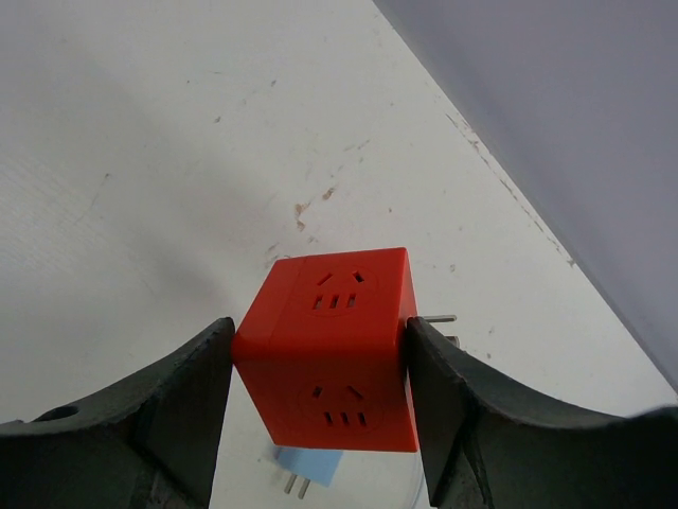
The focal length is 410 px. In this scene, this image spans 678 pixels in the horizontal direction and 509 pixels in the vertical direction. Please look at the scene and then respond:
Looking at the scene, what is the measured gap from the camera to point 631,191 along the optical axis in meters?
0.481

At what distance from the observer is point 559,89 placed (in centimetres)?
42.7

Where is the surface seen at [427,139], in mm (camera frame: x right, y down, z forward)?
(86, -125, 436)

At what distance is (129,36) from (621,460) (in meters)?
0.346

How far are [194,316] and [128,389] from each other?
21.0 cm

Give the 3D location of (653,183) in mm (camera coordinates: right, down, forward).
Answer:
(346, -83, 459)

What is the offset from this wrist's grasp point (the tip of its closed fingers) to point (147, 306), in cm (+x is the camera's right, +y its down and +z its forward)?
(-12.3, 0.8, 12.3)

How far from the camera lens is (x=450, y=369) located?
9.7 cm

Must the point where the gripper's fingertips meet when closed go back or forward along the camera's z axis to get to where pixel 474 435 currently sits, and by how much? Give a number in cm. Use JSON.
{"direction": "back", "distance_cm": 7.0}

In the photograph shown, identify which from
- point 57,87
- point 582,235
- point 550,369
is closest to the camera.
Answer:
point 57,87

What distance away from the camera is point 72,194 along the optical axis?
10.03 inches

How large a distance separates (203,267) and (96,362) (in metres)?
0.088

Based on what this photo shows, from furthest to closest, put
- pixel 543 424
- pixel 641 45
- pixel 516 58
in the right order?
pixel 516 58 → pixel 641 45 → pixel 543 424

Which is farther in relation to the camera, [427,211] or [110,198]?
[427,211]

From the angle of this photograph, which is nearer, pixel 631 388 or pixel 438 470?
pixel 438 470

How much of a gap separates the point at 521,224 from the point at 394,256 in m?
0.408

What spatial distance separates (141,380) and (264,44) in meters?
0.324

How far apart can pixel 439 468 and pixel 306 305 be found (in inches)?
2.66

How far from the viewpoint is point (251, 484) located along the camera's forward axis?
0.295 meters

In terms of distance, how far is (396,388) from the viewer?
13.4 cm

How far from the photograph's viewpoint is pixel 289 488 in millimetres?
311

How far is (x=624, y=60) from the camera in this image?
1.235 ft

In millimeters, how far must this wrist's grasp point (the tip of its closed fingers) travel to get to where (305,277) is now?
23

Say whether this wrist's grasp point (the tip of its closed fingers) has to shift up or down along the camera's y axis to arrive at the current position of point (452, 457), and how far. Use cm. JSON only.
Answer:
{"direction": "down", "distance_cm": 2.1}

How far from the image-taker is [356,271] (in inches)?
6.20

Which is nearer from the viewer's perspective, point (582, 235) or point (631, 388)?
point (582, 235)

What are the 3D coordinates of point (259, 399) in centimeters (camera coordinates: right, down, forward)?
(-3.1, 5.1, 14.9)
